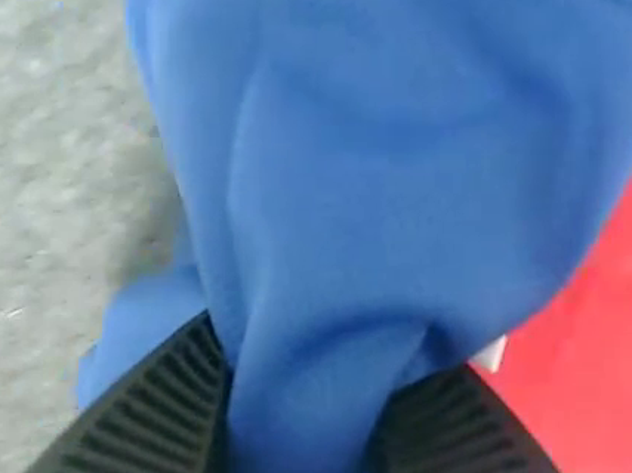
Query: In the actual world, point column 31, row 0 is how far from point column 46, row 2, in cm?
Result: 0.5
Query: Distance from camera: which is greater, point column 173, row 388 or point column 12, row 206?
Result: point column 12, row 206
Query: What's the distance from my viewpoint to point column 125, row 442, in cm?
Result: 9.1
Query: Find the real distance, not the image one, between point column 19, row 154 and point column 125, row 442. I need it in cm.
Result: 15.8
